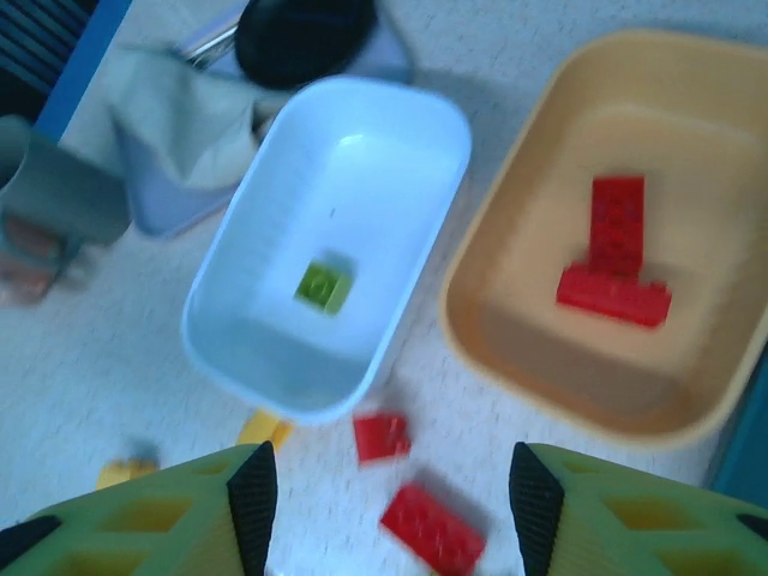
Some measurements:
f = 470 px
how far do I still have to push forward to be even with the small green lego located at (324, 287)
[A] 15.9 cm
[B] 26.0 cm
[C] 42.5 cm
[B]

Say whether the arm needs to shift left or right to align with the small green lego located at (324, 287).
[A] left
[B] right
[A]

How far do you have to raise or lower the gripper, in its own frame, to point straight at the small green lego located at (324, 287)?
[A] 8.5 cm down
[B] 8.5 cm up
[A]

